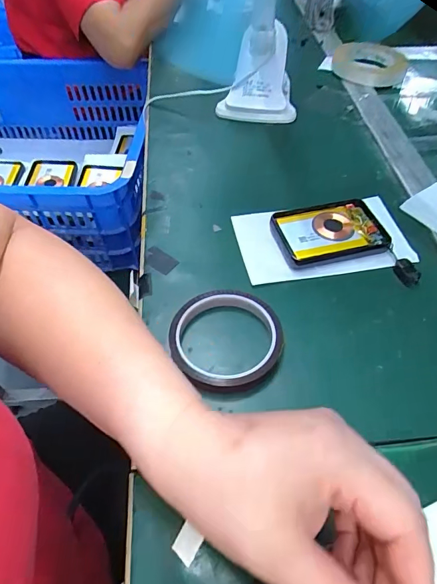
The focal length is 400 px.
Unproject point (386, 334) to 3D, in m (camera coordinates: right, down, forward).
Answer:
(0.145, 0.036, 0.344)

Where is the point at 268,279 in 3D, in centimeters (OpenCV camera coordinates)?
(4.8, -1.2, 38.3)

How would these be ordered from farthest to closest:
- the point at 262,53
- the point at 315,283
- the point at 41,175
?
1. the point at 41,175
2. the point at 262,53
3. the point at 315,283

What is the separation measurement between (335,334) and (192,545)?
19.3 cm

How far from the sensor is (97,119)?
86.5 centimetres

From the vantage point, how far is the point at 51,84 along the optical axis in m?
0.83

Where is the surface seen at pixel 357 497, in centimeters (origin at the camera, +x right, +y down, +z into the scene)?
(5.5, 8.1, 15.8)

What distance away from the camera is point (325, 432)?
0.17 m

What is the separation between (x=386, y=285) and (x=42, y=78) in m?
0.80

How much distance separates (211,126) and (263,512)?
50.6 cm

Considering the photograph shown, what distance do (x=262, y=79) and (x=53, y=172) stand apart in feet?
1.18

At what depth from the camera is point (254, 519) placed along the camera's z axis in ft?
0.53

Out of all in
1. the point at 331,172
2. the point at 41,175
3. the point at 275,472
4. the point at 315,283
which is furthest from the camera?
the point at 41,175

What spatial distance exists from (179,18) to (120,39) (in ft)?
0.43

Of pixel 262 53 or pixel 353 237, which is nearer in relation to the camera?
pixel 353 237

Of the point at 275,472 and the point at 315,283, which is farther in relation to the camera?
the point at 315,283

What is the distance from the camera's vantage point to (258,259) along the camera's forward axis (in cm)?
40.1

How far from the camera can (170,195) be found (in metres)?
0.46

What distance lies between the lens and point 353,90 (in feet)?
1.95

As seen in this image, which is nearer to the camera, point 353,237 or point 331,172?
point 353,237

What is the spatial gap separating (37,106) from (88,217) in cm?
44.8

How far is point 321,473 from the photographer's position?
0.530 feet

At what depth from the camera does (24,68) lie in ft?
2.65
